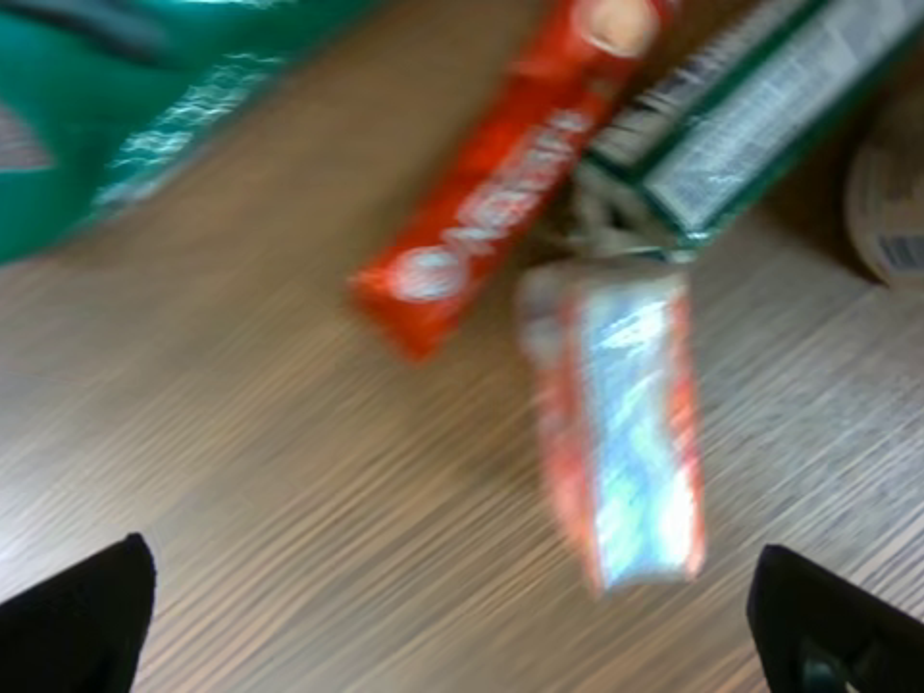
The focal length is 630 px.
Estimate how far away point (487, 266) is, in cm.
16.7
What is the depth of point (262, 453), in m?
0.18
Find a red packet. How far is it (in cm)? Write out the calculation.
Pixel: (416, 287)
Edges: (475, 130), (556, 189)
Span in pixels = √((556 - 475)² + (189 - 130)²) = 100 px
True span ≈ 2.7 cm
Distance = focal length · true span / span in pixels = 630 · 2.7 / 100 = 17.0 cm
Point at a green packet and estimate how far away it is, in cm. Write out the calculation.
Pixel: (695, 151)
Edges: (698, 54), (797, 159)
Span in pixels = √((797 - 698)² + (159 - 54)²) = 144 px
True span ≈ 3.7 cm
Distance = focal length · true span / span in pixels = 630 · 3.7 / 144 = 16.2 cm
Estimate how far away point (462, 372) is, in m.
0.18
